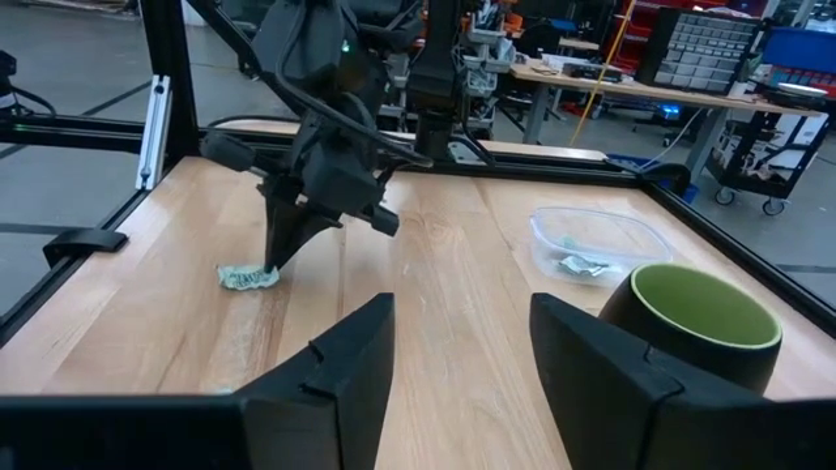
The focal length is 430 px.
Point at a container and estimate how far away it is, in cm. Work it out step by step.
Position in the image: (593, 246)
Edges: (534, 240), (672, 257)
Size in pixels = √((672 − 534)² + (257 − 240)²) = 139 px
True size ≈ 17.6 cm
Distance from the camera = focal length × true size ÷ size in pixels = 430 × 17.6 ÷ 139 = 54.4 cm
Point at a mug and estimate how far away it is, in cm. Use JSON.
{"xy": [672, 304], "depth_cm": 29.5}
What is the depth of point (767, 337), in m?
0.244
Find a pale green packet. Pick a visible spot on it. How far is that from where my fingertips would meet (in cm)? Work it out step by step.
Where the fingertips would meet: pixel (460, 309), depth ≈ 10.9 cm
Pale green packet: pixel (242, 278), depth ≈ 38.1 cm
Ahead = object depth − fingertip depth = 38.1 − 10.9 = 27.2 cm
Right of the fingertips ≈ -17.0 cm
Down from the fingertips ≈ 1.9 cm
Total distance = √(ahead² + right² + down²) = √(27.2² + (-17.0)² + 1.9²) = 32.1 cm
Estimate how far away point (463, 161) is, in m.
0.657
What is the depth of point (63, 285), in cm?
34.8
